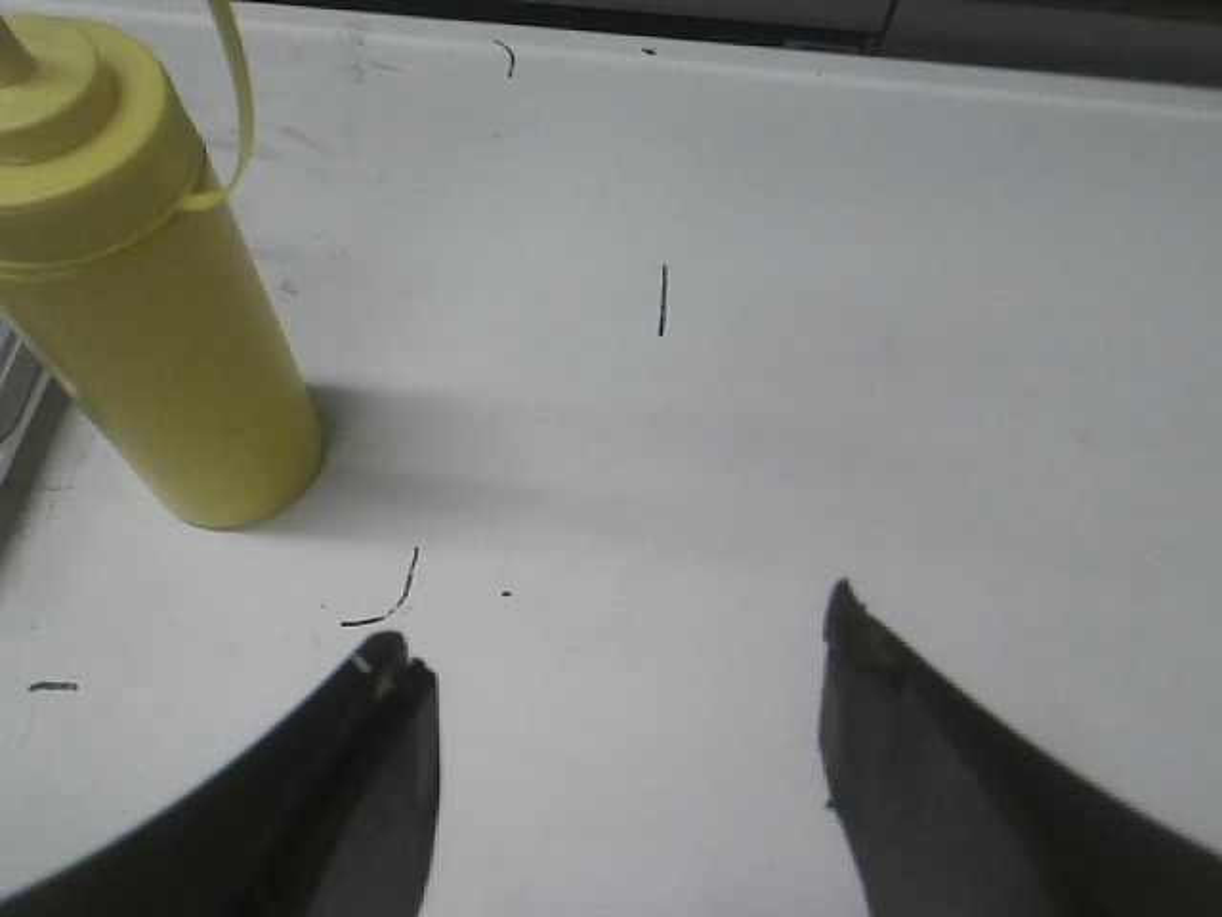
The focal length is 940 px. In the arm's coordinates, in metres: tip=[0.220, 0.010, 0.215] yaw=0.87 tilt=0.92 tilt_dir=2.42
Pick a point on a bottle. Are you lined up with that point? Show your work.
Bottle: at (134, 291)
Where the gripper would land, going straight down: (611, 897)
Offset right in the image ≈ -0.114 m
Offset up in the image ≈ 0.115 m
Image right, in the arm's axes = (cos(yaw), sin(yaw)) = (cos(0.87), sin(0.87)) = (0.645, 0.764)
Image up, in the arm's axes = (-sin(yaw), cos(yaw)) = (-0.764, 0.645)
Move = offset right × image right + offset up × image up = -0.114 × (0.645, 0.764) + 0.115 × (-0.764, 0.645) = (-0.161, -0.013) m
Goal = tip + move = (0.220, 0.010) + (-0.161, -0.013) = (0.059, -0.003) m
Distance to move = √((-0.161)² + (-0.013)²) = 0.162 m
Lined up (within 0.02 m)? 0.162 ≥ 0.02, so no
